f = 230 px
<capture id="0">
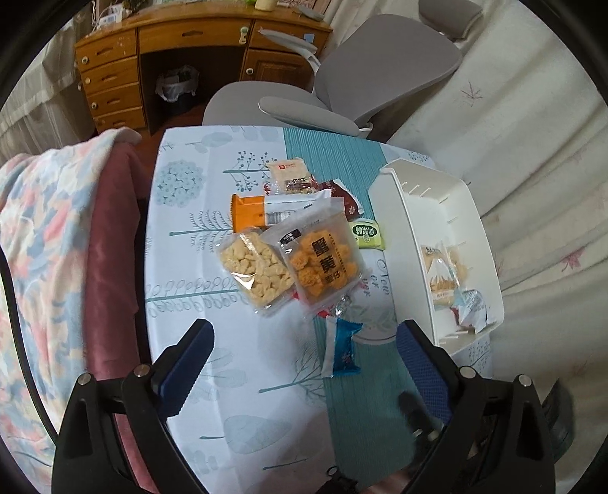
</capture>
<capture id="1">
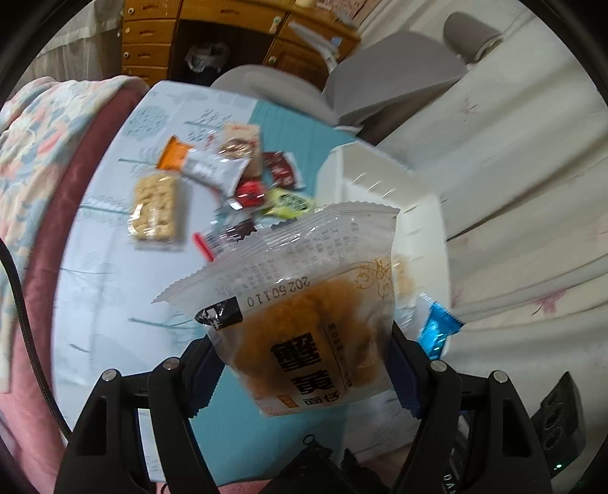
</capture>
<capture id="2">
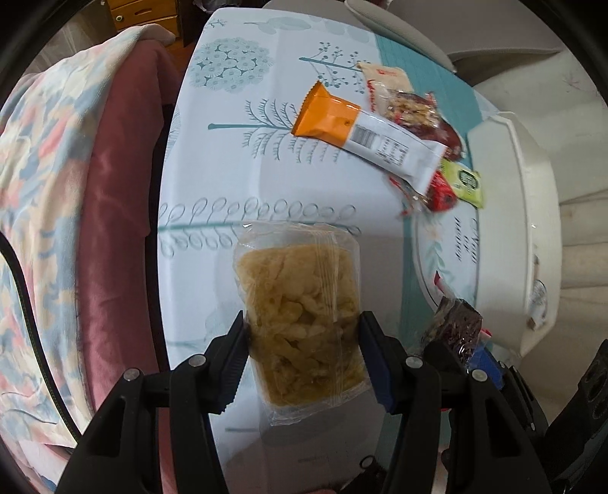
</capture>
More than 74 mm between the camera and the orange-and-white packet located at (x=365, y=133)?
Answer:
yes
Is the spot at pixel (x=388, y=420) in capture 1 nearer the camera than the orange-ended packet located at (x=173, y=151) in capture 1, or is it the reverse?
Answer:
Between the orange-ended packet located at (x=173, y=151) in capture 1 and the spot at pixel (x=388, y=420) in capture 1, the nearer to the camera turns out to be the orange-ended packet located at (x=173, y=151) in capture 1.
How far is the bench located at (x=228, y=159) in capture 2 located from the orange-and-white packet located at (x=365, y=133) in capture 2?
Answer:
The 3D distance between the bench located at (x=228, y=159) in capture 2 and the orange-and-white packet located at (x=365, y=133) in capture 2 comes to 112 mm.
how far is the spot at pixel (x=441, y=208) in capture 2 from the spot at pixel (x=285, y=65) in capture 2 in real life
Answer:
In the real scene, the spot at pixel (x=285, y=65) in capture 2 and the spot at pixel (x=441, y=208) in capture 2 are separated by 212 mm, point to point.
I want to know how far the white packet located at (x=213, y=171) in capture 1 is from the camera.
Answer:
The white packet located at (x=213, y=171) in capture 1 appears at a camera distance of 273 mm.
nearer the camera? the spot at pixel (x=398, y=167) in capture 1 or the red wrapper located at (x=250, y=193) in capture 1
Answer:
Comparing how far the spot at pixel (x=398, y=167) in capture 1 and the red wrapper located at (x=250, y=193) in capture 1 are from the camera, the nearer is the red wrapper located at (x=250, y=193) in capture 1.
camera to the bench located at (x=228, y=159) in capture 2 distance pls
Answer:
From the lens, the bench located at (x=228, y=159) in capture 2 is about 168 mm away.
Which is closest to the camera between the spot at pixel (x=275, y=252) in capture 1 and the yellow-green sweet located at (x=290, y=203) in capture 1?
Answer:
Checking the spot at pixel (x=275, y=252) in capture 1 against the yellow-green sweet located at (x=290, y=203) in capture 1, the one with less depth is the spot at pixel (x=275, y=252) in capture 1.
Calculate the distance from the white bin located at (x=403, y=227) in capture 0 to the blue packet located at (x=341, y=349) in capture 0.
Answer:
Going straight from the white bin located at (x=403, y=227) in capture 0 to the blue packet located at (x=341, y=349) in capture 0 covers 193 mm.
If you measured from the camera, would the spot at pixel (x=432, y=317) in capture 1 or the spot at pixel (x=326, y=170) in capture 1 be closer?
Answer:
Of the spot at pixel (x=432, y=317) in capture 1 and the spot at pixel (x=326, y=170) in capture 1, nearest the camera position is the spot at pixel (x=432, y=317) in capture 1.
